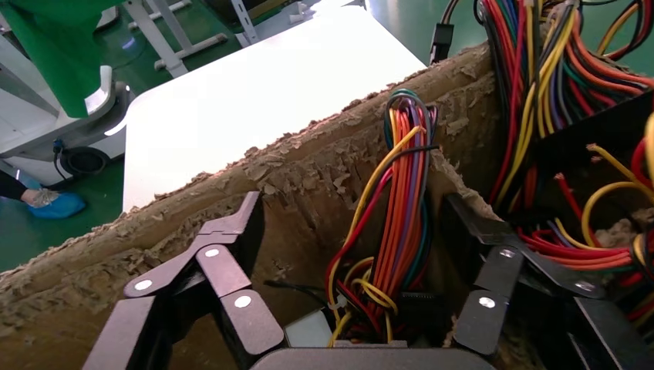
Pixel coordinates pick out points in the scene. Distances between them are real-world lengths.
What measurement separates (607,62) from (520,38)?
0.117 ft

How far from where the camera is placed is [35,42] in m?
0.952

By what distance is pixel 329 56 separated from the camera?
696 millimetres

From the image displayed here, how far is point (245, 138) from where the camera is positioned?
614mm

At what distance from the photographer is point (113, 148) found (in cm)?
164.3

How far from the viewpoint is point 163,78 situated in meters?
2.125

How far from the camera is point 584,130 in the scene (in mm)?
137

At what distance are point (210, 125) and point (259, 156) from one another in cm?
55.1

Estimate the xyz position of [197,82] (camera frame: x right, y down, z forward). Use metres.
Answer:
(-0.300, -0.241, 0.763)

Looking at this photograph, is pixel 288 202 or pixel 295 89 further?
pixel 295 89

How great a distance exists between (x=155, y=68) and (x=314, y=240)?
2453 mm

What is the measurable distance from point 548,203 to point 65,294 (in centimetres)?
23.8

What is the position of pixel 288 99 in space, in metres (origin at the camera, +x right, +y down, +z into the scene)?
(-0.078, -0.172, 0.650)

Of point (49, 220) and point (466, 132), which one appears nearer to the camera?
point (466, 132)

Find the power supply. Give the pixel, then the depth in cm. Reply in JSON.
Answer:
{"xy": [308, 330], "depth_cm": 23.0}

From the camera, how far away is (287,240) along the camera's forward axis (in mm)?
195

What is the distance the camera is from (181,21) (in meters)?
2.554

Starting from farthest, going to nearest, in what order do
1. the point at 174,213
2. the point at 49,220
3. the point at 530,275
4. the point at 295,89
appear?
the point at 49,220
the point at 295,89
the point at 174,213
the point at 530,275
